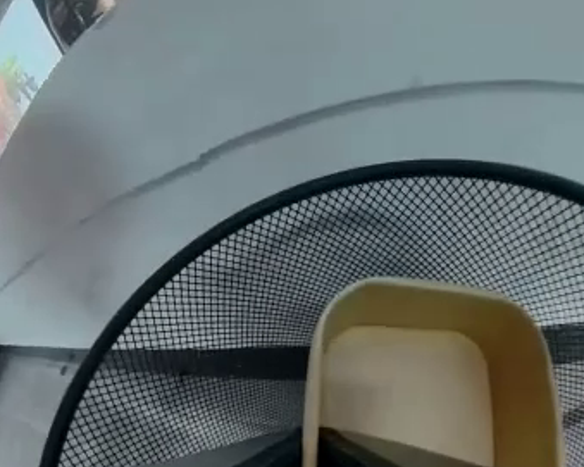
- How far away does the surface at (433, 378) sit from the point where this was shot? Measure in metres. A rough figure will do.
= 0.12
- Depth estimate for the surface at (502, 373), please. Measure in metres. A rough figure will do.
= 0.11
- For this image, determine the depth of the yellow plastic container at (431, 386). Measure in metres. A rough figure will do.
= 0.12
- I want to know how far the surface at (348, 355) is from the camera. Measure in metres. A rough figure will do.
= 0.13
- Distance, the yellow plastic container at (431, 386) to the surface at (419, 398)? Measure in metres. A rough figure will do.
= 0.01
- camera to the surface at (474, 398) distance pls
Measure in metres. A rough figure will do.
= 0.11
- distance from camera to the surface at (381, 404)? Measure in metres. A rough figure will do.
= 0.11
